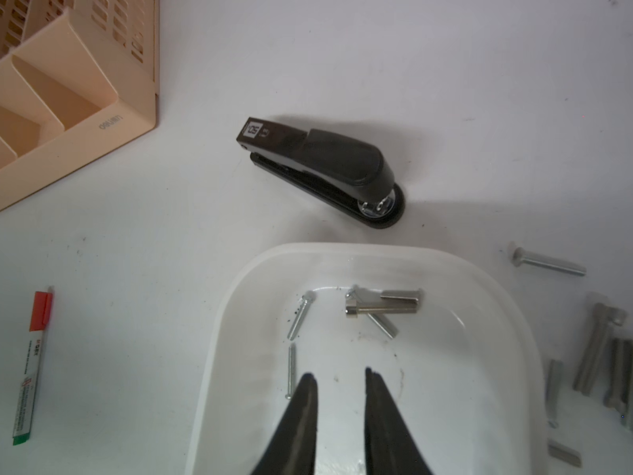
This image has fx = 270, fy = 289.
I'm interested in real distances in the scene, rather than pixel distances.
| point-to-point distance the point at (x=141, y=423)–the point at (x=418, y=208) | 289 mm. |
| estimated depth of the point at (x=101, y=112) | 300 mm. |
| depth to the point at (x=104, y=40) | 295 mm. |
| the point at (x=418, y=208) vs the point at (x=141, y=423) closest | The point at (x=418, y=208). |
